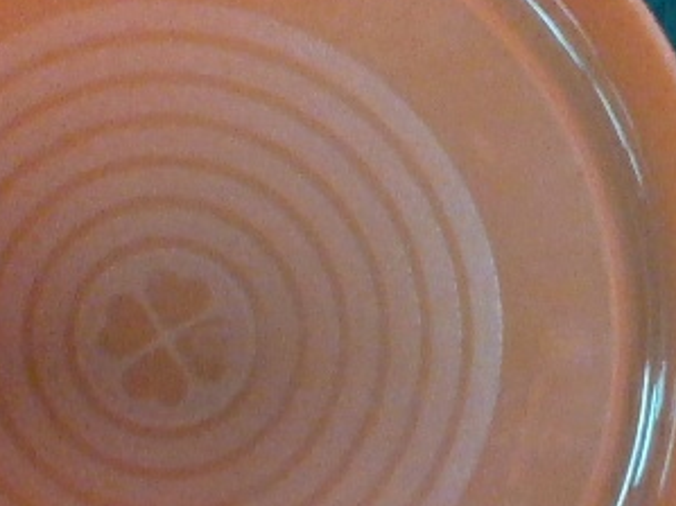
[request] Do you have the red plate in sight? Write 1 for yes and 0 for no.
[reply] 1
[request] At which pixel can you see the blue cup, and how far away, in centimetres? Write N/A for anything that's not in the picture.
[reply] N/A
